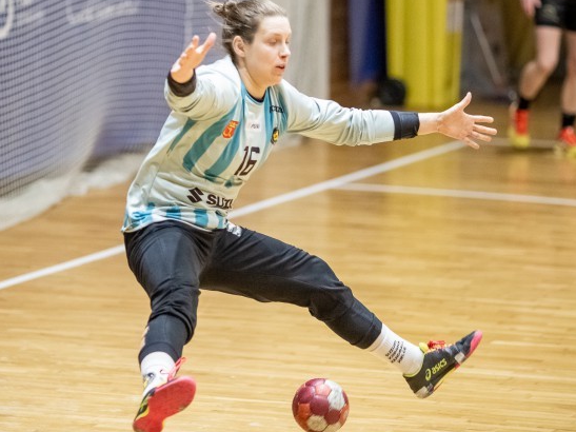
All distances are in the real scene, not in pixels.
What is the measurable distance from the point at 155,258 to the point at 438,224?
321 inches

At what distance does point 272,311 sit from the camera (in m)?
12.8

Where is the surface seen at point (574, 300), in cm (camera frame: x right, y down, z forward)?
(140, 41, 1297)

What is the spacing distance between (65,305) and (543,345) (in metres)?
2.52

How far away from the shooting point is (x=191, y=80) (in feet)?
26.1

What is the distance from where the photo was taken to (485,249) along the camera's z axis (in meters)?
15.1

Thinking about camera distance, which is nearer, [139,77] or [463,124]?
[463,124]

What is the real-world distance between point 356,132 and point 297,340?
110 inches

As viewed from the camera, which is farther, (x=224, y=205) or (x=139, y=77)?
(x=139, y=77)

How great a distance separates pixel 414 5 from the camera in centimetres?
2538

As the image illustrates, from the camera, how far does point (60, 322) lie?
12187 millimetres

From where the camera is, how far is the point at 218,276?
8.78m

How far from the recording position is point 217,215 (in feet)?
28.4

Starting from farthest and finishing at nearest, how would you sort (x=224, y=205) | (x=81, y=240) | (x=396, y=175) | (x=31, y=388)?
1. (x=396, y=175)
2. (x=81, y=240)
3. (x=31, y=388)
4. (x=224, y=205)

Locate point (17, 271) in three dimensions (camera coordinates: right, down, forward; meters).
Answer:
(-1.43, 0.29, 14.04)

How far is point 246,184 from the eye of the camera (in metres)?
18.6

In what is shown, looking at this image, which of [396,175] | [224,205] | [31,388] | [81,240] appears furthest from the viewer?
[396,175]

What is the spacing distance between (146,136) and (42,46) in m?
2.70

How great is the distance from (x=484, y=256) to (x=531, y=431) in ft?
17.7

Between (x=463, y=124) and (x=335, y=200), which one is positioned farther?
(x=335, y=200)

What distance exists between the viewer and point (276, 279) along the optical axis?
28.5 ft

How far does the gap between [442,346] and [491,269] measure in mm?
4975

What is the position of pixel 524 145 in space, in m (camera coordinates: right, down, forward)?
(1.90, -0.56, 21.24)
